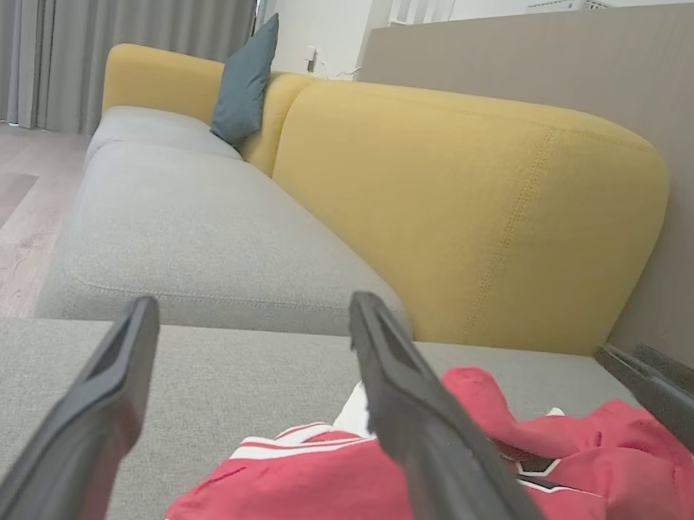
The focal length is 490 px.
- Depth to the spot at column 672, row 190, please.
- 880 mm
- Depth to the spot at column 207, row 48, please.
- 3451 mm
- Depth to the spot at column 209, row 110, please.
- 2677 mm
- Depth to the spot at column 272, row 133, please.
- 1750 mm
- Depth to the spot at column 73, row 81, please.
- 3133 mm
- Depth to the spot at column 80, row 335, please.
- 411 mm
